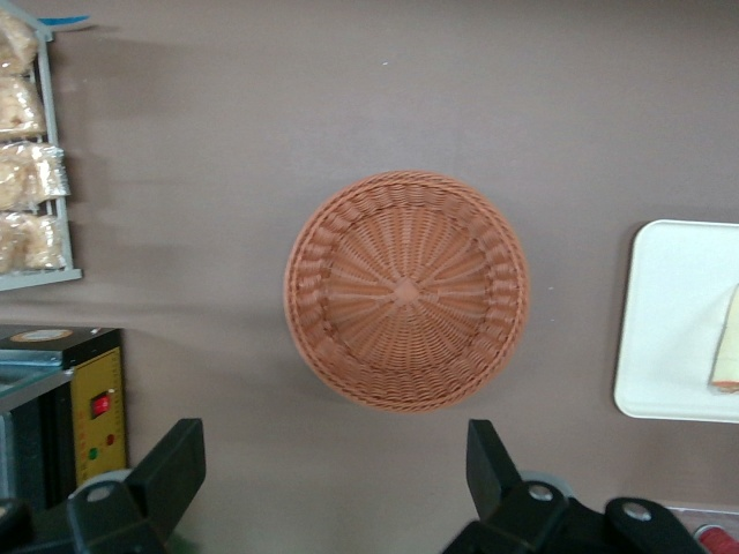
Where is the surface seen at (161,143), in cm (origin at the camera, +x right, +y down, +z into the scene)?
(-27.3, -18.0, 57.4)

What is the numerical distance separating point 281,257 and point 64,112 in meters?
0.333

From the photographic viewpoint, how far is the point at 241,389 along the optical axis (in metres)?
0.614

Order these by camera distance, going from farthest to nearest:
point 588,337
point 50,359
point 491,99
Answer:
point 588,337 > point 491,99 > point 50,359

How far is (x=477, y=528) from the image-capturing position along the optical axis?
86 millimetres

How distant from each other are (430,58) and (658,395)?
0.537m

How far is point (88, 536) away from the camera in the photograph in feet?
0.291

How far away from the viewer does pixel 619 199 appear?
1.879 feet

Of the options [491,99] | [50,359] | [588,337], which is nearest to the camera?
[50,359]

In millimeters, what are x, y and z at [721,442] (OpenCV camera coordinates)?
(477, 219, 611)

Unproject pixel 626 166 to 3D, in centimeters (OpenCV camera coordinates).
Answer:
(32.4, -14.8, 56.8)

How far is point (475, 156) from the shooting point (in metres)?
0.569

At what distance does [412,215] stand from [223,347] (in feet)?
1.017

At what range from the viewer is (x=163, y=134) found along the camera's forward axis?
57.3 cm

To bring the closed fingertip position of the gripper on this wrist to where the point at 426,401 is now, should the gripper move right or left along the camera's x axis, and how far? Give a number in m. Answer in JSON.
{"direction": "right", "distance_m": 0.080}

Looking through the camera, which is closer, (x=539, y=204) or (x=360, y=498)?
(x=539, y=204)

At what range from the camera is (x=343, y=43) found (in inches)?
21.86

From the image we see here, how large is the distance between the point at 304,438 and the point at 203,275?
0.262m

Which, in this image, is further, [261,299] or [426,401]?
[261,299]

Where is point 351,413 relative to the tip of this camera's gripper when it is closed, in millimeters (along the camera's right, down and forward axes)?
(-17, 127, 452)

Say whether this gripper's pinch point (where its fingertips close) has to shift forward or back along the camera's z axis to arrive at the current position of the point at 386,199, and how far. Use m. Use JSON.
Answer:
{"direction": "forward", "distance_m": 0.389}

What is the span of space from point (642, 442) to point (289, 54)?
2.289ft

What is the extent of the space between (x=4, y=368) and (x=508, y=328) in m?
0.569

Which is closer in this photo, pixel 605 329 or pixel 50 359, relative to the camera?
pixel 50 359

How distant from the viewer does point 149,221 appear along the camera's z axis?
0.587 metres

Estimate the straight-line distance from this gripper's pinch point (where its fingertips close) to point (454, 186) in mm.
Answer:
409

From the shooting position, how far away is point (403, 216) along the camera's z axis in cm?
56.9
